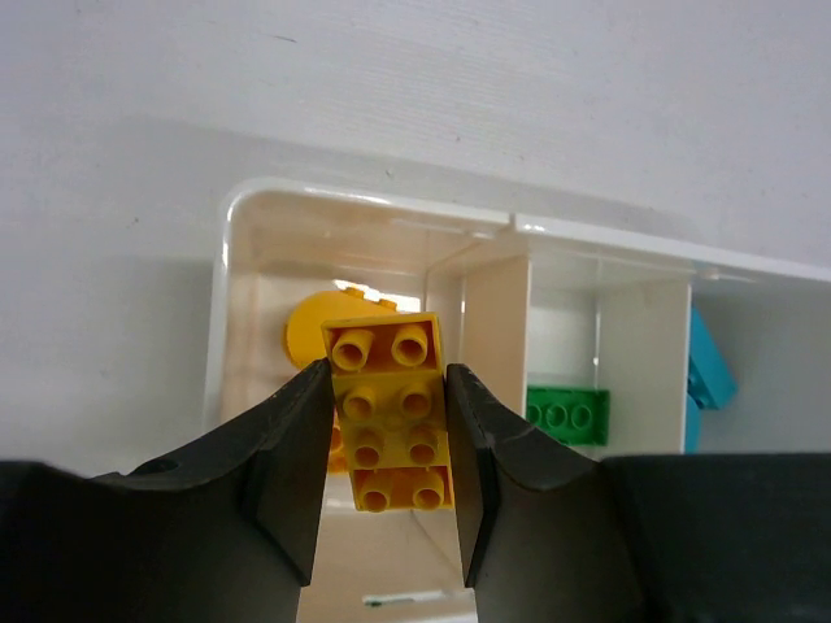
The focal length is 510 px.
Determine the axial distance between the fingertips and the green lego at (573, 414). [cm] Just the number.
4.9
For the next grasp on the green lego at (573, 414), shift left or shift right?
right
